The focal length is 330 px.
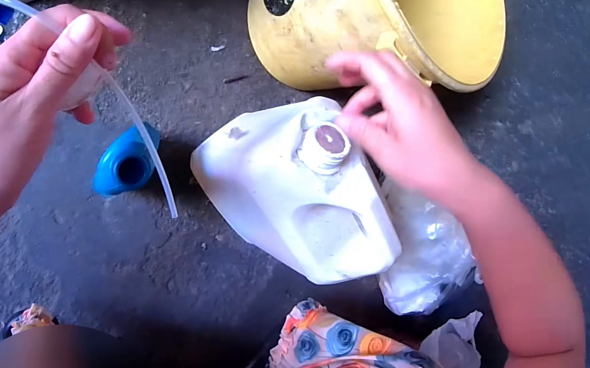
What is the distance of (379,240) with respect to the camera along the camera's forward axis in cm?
28.8

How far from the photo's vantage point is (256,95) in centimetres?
50.3

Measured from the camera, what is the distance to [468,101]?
62.7cm

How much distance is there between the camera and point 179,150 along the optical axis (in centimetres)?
46.7

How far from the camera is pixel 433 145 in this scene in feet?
0.642

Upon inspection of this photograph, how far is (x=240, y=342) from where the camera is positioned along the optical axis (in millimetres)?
519

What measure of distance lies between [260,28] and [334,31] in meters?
0.159

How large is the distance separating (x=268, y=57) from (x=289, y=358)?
17.89 inches

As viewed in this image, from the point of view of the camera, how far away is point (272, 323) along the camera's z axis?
1.792 feet

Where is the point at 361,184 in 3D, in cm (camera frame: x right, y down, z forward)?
(5.7, 0.0, 27.7)

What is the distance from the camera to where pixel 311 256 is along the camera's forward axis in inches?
12.37

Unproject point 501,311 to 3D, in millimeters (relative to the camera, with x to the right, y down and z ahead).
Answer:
(177, 99, 221)

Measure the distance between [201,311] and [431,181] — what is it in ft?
1.384

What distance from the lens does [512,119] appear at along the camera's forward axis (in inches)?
21.51

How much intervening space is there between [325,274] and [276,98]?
31.1cm

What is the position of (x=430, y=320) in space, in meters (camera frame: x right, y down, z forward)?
(0.335, 0.315, 0.695)

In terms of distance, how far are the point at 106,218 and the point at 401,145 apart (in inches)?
15.21
